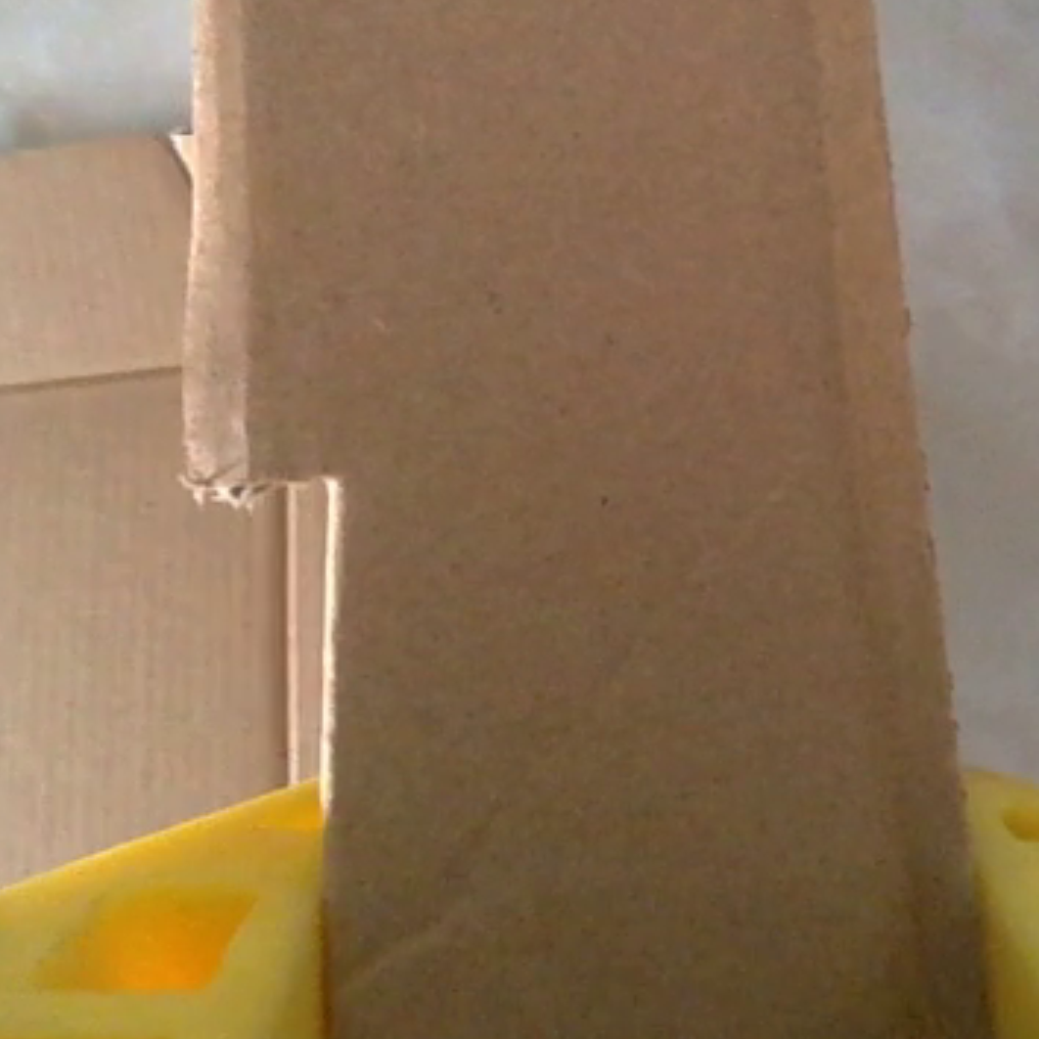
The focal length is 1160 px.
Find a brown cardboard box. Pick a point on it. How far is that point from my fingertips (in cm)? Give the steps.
Where the fingertips would meet: at (683, 821), depth ≈ 9.3 cm
Brown cardboard box: at (547, 283), depth ≈ 7.4 cm
Forward = object depth - fingertip depth = 7.4 - 9.3 = -1.9 cm
Right of the fingertips ≈ -0.9 cm
Down from the fingertips ≈ -4.2 cm
Straight-line distance = √(forward² + right² + down²) = √((-1.9)² + (-0.9)² + (-4.2)²) = 4.7 cm
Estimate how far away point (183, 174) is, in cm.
24.3
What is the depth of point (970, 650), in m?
0.214
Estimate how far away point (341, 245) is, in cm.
7.2
